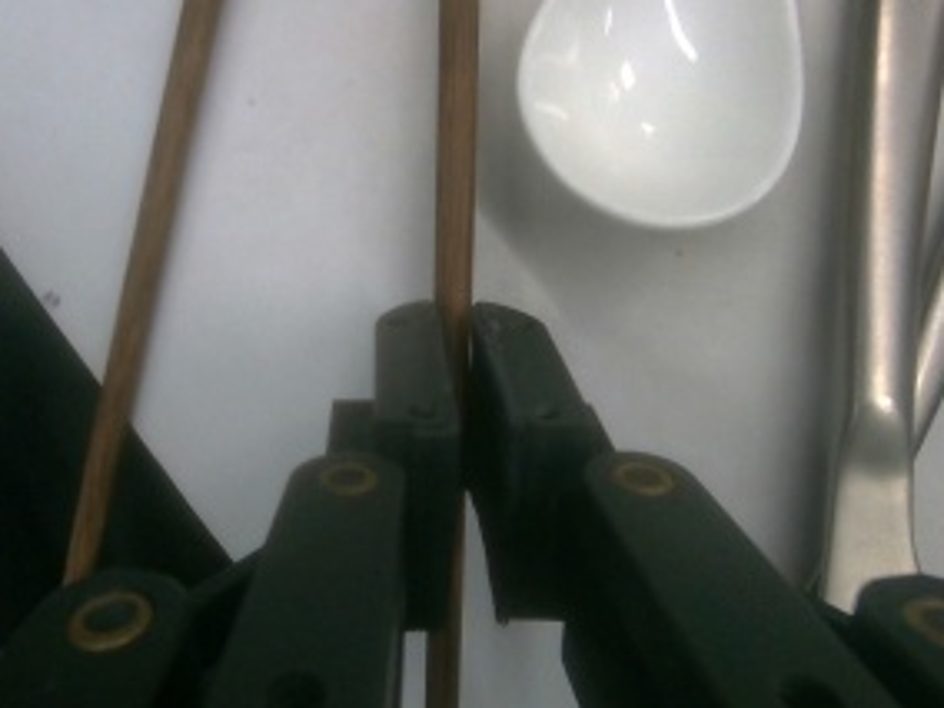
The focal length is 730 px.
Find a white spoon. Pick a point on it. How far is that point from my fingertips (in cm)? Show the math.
Where the fingertips would meet: pixel (445, 351), depth ≈ 11.2 cm
White spoon: pixel (659, 81), depth ≈ 11.0 cm
Ahead = object depth − fingertip depth = 11.0 − 11.2 = -0.2 cm
Right of the fingertips ≈ 3.3 cm
Down from the fingertips ≈ -4.1 cm
Distance = √(ahead² + right² + down²) = √((-0.2)² + 3.3² + (-4.1)²) = 5.3 cm
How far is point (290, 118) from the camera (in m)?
0.127
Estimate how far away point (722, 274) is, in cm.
12.2
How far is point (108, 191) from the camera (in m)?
0.128
